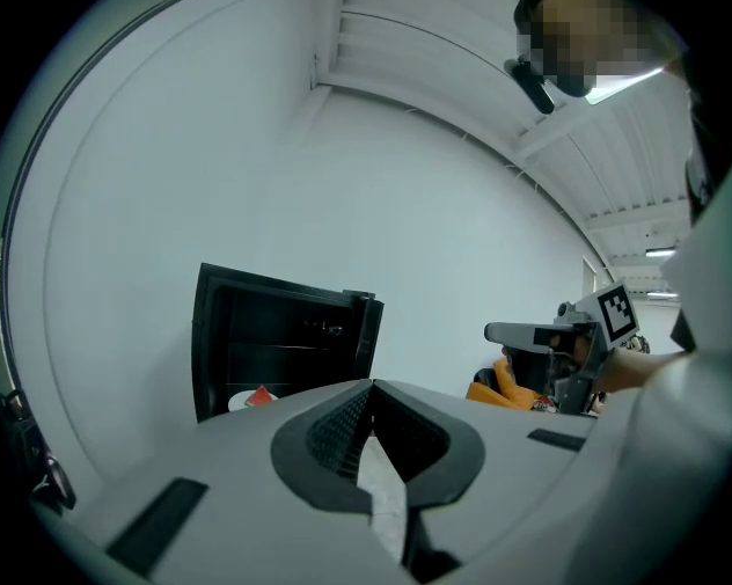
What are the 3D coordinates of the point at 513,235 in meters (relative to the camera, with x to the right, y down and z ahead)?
(1.380, -0.533, 1.294)

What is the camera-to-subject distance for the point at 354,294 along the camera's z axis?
1.458 ft

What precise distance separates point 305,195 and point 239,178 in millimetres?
419

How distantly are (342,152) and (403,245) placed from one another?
2.675 ft

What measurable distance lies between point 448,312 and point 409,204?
2.717ft

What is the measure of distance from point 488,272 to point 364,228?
104.5 centimetres

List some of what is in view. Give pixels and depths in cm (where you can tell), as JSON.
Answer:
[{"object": "fridge", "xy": [280, 343]}, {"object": "plate", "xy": [238, 402], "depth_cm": 39.2}]

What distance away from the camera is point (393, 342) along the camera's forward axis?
1142 mm

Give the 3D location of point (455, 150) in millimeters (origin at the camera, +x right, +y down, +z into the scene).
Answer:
(797, -1282, 1195)

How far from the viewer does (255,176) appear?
0.870 meters

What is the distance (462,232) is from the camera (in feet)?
3.947

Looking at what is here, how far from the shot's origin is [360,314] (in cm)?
43.9

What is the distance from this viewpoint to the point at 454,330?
1.197m

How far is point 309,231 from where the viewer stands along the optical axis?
104.1cm

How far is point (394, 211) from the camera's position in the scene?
112.5 cm

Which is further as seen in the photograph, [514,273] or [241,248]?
[514,273]
